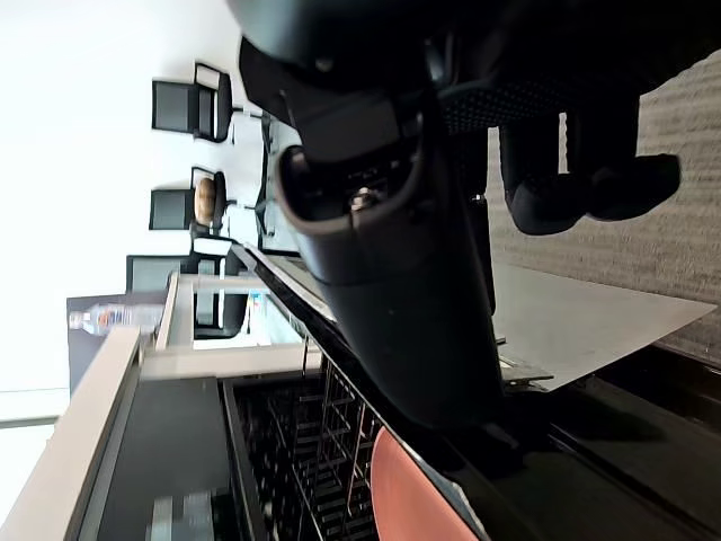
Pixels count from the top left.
Measured from the camera, the point at (421, 375) is 69mm away.
Relative to the camera, the point at (524, 188) is deeper than the point at (302, 254) by 44mm.
Between the point at (334, 311) and the point at (528, 481), the distance is 90mm.
Along the camera's viewing axis, the point at (500, 522) is 109mm out.
In the real scene, the point at (421, 375) and the point at (457, 395) are separated by 11mm, point to point.
The point at (457, 395) appears at a camera distance of 73mm.
